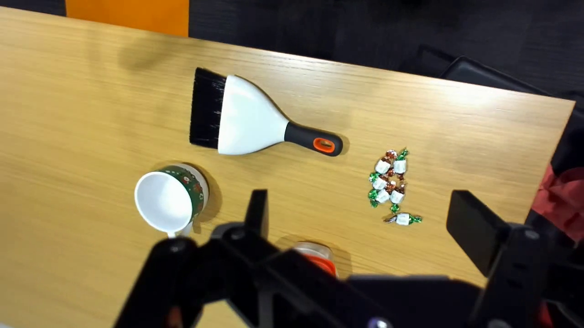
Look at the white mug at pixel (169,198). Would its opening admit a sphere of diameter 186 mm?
no
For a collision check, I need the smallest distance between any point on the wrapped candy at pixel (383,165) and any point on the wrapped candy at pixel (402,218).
79 mm
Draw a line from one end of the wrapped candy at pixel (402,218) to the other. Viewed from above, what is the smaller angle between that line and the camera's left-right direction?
3 deg
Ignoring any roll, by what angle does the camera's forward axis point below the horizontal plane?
68 deg
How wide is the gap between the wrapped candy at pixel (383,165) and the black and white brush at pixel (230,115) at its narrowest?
65 mm
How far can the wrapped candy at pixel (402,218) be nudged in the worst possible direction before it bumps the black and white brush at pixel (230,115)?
148 mm
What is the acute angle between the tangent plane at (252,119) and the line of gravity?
89 deg
